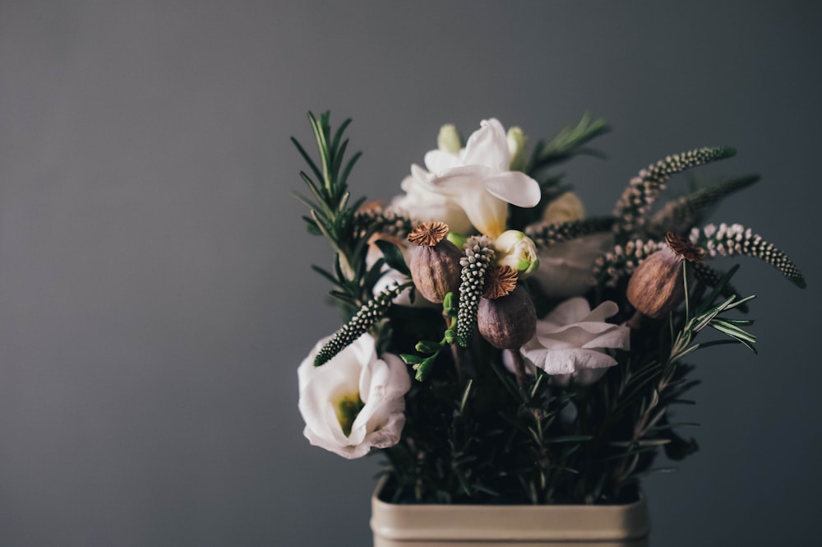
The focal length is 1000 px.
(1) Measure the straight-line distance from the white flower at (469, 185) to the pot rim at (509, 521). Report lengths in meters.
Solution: roughly 0.161 m
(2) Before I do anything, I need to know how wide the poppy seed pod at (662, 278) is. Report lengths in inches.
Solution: roughly 0.9 in
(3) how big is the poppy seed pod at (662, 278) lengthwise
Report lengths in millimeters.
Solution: roughly 38 mm
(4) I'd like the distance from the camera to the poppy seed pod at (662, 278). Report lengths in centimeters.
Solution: roughly 44.7 cm
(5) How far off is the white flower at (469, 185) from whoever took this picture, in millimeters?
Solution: roughly 463 mm
